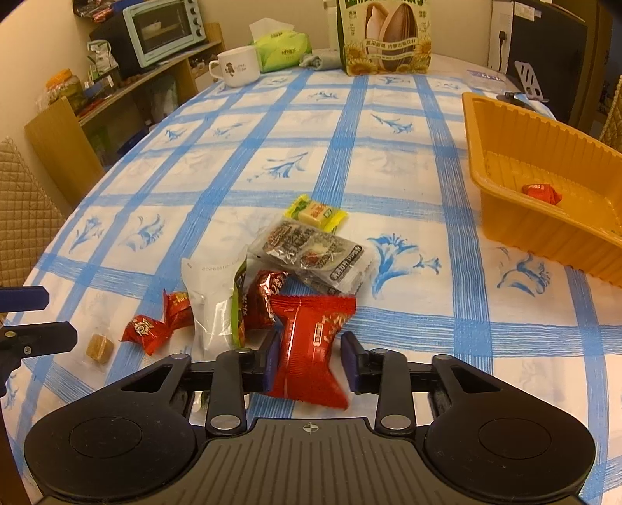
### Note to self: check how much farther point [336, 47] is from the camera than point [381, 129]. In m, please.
The distance from the camera to point [336, 47] exceeds that to point [381, 129] by 0.278 metres.

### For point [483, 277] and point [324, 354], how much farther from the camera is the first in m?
The depth of point [483, 277] exceeds that of point [324, 354] by 0.046 metres.

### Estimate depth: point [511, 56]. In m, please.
The range from the camera to point [511, 56] is 0.572 metres.

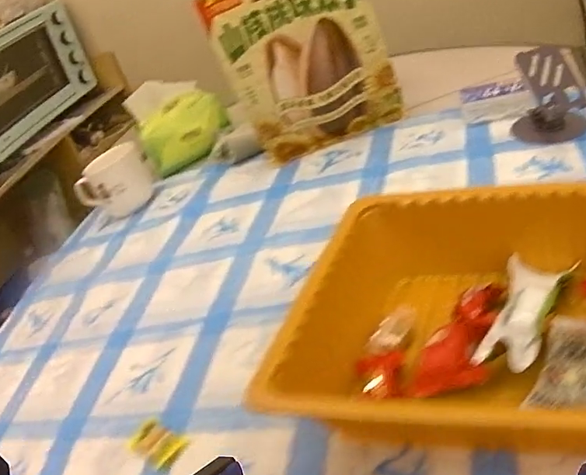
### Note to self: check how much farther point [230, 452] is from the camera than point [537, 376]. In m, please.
The distance from the camera to point [230, 452] exceeds that to point [537, 376] by 0.050 metres.

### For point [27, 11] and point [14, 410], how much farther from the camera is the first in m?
The depth of point [27, 11] exceeds that of point [14, 410] by 0.895 metres.

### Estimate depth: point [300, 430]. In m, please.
The range from the camera to point [300, 430] is 0.374 metres.

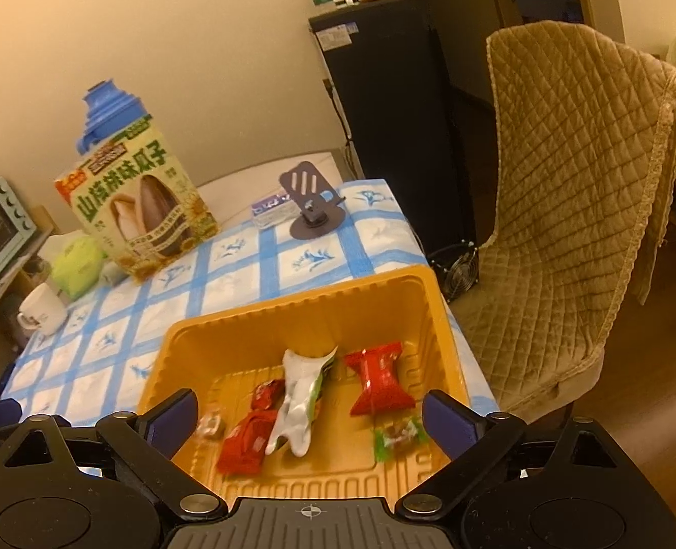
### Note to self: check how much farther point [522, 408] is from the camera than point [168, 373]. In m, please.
The distance from the camera to point [522, 408] exceeds that to point [168, 373] by 0.290 metres.

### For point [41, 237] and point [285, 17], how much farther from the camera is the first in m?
The depth of point [41, 237] exceeds that of point [285, 17] by 0.213 metres.

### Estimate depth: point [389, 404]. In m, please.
The range from the camera to point [389, 404] is 0.286 metres.

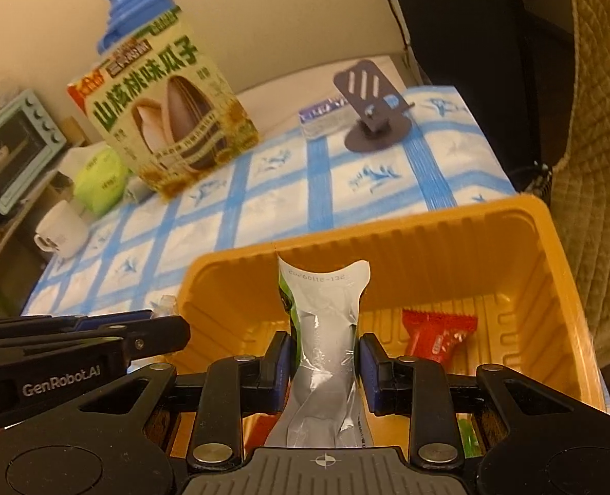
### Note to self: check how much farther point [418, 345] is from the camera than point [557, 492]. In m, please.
The distance from the camera to point [418, 345] exceeds that to point [557, 492] by 0.184 metres.

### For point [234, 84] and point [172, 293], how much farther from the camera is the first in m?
The depth of point [234, 84] exceeds that of point [172, 293] by 0.751 metres.

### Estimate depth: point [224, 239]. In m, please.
The range from the camera to point [224, 239] is 0.441 metres.

